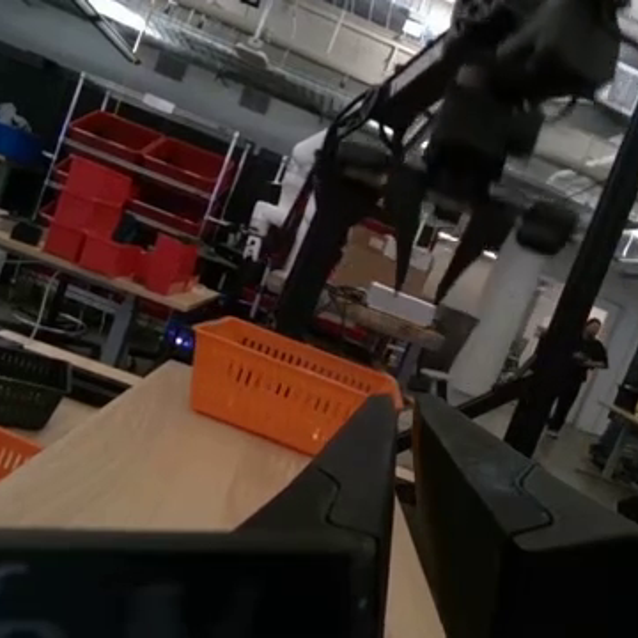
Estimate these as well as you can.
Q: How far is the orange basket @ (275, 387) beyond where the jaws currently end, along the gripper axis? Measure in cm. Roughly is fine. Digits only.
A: 26
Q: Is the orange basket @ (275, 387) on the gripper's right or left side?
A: left
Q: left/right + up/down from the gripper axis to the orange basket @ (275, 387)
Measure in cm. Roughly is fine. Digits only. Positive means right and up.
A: [-7, -12]
